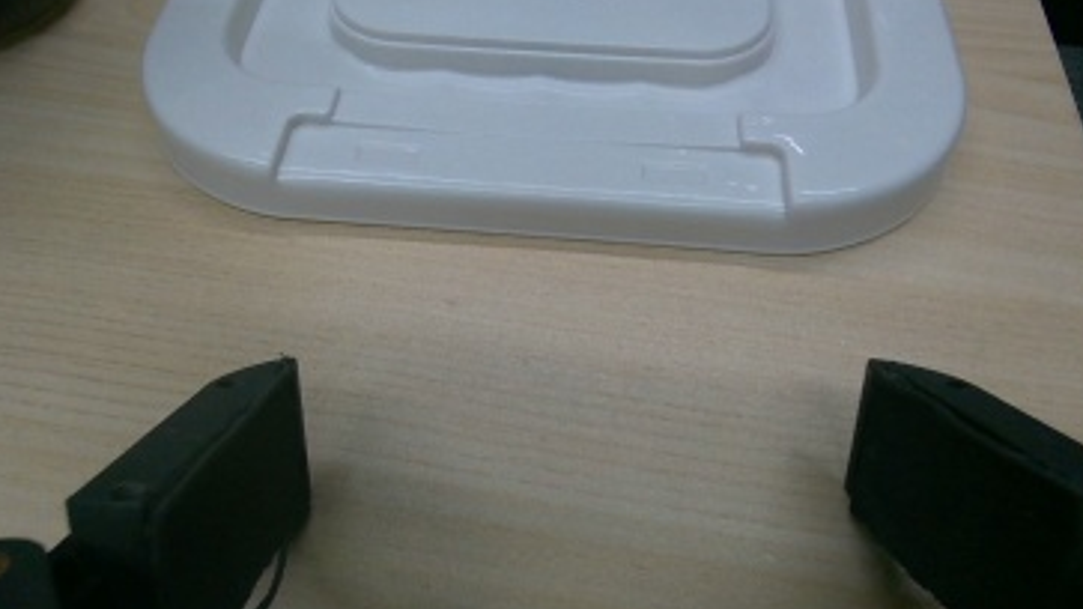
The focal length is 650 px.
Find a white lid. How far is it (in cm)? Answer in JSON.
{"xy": [717, 117], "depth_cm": 13.0}
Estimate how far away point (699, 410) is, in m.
0.11
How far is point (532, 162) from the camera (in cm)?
12.2
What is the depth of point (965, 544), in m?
0.07
